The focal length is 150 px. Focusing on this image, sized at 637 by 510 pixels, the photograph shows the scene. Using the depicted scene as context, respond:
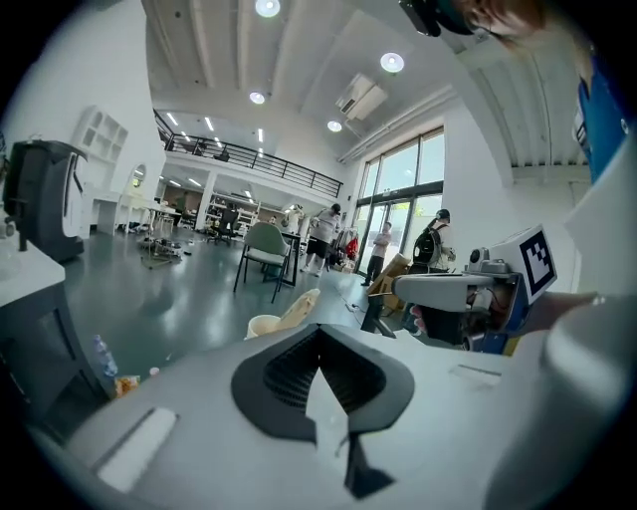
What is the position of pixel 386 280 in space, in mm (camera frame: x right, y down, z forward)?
(1239, 549, 2496)

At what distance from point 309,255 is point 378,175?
12.479 ft

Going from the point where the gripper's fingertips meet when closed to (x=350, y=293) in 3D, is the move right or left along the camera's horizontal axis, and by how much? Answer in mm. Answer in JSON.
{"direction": "right", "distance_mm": 598}

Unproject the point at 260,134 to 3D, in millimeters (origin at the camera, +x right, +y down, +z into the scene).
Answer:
(-2622, -5325, 5740)

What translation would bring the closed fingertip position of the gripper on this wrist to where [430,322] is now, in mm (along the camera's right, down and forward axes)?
(138, 40, 45)

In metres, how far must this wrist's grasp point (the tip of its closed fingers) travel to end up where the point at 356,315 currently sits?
1.852

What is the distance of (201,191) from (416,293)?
8591 millimetres

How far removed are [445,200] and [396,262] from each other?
5.182 ft

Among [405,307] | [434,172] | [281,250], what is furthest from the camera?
[434,172]

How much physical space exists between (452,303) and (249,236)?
5.049ft

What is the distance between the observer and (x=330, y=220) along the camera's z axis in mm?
3163

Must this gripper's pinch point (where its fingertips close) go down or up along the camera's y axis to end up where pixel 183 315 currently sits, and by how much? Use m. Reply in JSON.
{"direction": "down", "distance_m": 0.436}

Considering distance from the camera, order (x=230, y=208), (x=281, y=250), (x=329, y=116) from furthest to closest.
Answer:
(x=329, y=116), (x=230, y=208), (x=281, y=250)

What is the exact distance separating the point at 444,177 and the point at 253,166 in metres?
6.251

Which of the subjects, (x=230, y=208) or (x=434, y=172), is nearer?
(x=434, y=172)

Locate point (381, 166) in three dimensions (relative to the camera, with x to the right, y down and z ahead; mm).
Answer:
(2284, -2916, 4665)

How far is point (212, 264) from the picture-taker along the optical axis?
2091mm

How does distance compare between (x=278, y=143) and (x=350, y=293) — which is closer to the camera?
(x=350, y=293)

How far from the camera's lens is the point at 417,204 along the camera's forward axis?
322.4cm

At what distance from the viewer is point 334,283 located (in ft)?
9.815

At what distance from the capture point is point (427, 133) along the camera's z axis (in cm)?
295.1

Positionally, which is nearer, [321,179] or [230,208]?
[230,208]

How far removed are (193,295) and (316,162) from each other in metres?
6.593

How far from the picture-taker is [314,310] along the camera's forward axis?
5.323 ft

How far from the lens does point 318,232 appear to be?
320.1 cm

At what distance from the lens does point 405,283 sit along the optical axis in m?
0.144

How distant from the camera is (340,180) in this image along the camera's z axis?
6.555 metres
